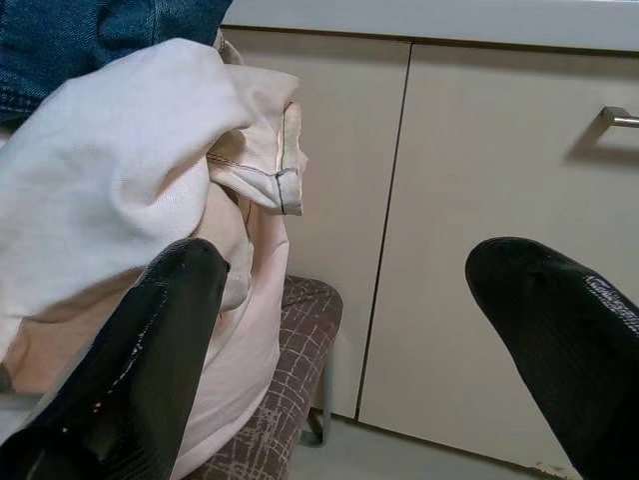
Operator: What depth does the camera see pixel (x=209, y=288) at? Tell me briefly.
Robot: About 95 mm from the camera.
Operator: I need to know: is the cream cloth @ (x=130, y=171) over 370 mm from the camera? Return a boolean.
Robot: false
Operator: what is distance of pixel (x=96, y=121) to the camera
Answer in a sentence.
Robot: Its depth is about 161 mm.
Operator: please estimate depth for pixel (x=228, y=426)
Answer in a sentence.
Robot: That's 375 mm.
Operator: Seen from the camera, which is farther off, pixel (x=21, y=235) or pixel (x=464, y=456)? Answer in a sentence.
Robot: Pixel (x=464, y=456) is the farther one.
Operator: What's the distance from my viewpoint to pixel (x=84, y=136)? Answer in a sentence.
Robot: I'd estimate 159 mm.
